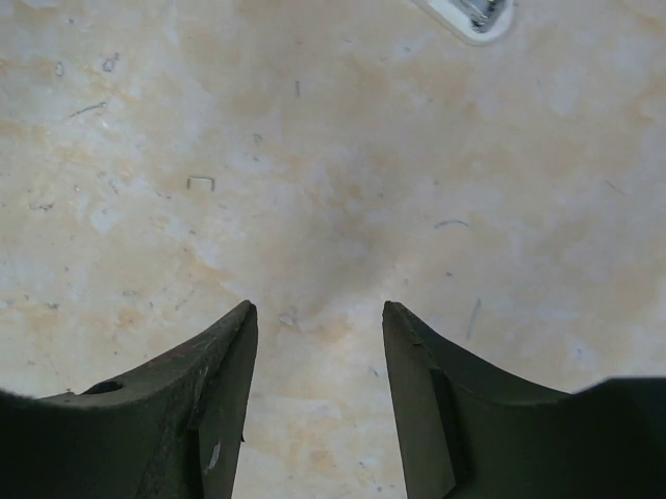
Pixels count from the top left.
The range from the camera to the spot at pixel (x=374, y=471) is 243 mm.
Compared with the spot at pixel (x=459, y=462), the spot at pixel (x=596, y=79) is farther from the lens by 131 mm.
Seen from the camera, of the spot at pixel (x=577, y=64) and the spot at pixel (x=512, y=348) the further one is the spot at pixel (x=512, y=348).
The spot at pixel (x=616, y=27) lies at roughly 194 mm from the camera.
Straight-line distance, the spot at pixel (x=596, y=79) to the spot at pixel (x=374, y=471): 246 mm.
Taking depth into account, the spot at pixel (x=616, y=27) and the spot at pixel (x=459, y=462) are 224 mm apart.
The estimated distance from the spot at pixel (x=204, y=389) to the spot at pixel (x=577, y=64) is 221 mm.
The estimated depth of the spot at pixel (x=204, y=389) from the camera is 83 mm.
